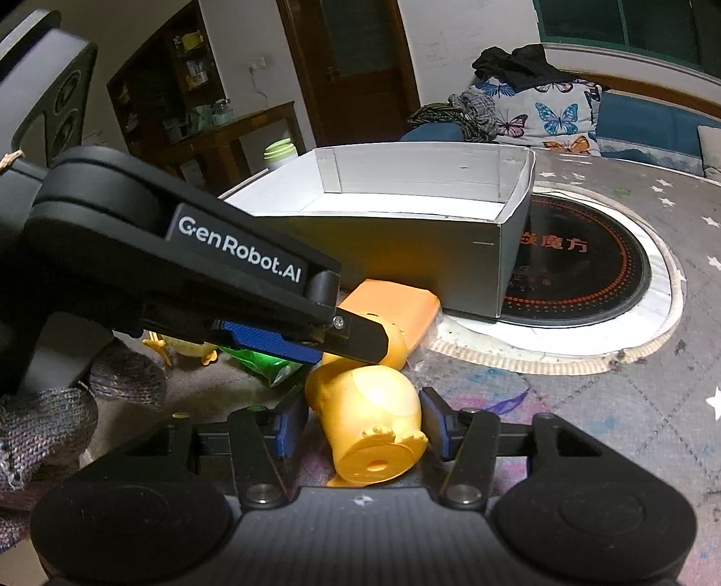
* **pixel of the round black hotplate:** 578,264
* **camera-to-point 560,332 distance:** 0.20 m
